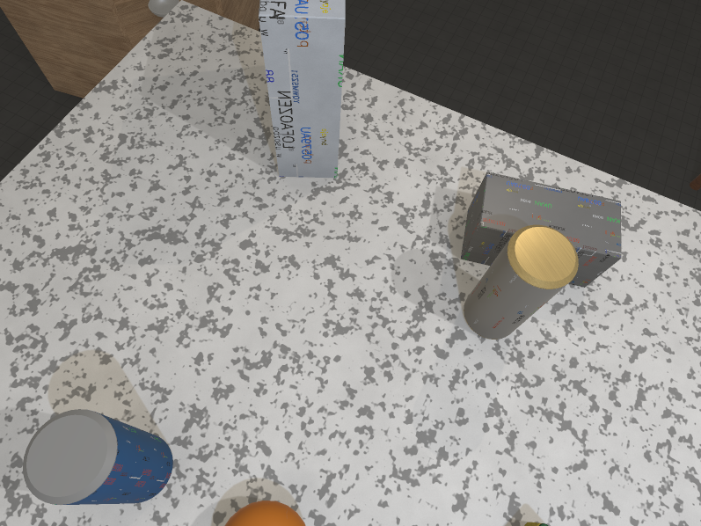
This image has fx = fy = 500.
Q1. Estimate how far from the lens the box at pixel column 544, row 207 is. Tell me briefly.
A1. Around 46.1 centimeters.

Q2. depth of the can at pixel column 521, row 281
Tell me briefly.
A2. I'd say 36.4 centimeters.

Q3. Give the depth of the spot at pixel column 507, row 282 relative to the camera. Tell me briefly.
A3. About 37.9 centimeters.

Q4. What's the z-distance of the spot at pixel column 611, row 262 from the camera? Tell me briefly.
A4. The camera is 45.3 centimeters from the spot at pixel column 611, row 262.

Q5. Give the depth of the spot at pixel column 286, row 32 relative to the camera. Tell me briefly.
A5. I'd say 37.4 centimeters.

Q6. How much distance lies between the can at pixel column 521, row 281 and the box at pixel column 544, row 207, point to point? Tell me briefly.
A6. 12.9 centimeters

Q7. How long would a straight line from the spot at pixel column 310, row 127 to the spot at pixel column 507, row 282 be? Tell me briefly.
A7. ~23.2 centimeters

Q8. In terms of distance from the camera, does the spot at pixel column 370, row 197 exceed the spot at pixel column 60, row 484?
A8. yes

